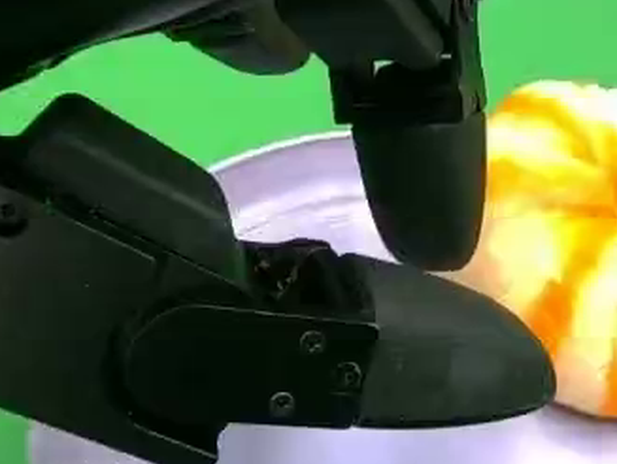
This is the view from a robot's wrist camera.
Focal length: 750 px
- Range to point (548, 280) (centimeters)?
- 18.8 cm
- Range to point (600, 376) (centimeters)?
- 18.8 cm
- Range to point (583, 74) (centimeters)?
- 36.1 cm
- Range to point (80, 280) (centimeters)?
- 8.6 cm
